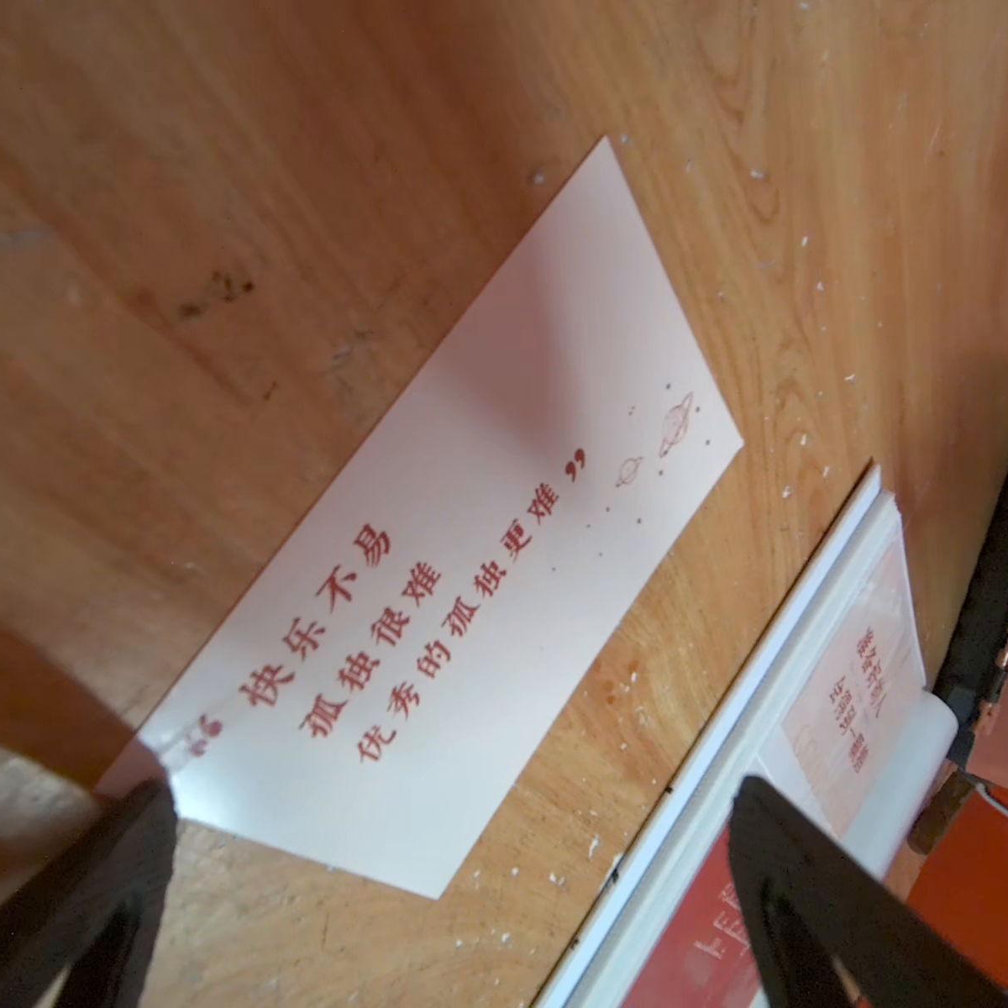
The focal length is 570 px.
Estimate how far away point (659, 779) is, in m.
0.195
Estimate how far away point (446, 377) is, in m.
0.104
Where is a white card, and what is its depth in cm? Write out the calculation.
Pixel: (559, 428)
Endpoints: (265, 843), (681, 308)
Apparent size = √((681 − 265)² + (843 − 308)²) = 678 px
True size ≈ 14.1 cm
Depth = focal length × true size ÷ apparent size = 570 × 14.1 ÷ 678 = 11.9 cm
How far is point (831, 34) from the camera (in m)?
0.141
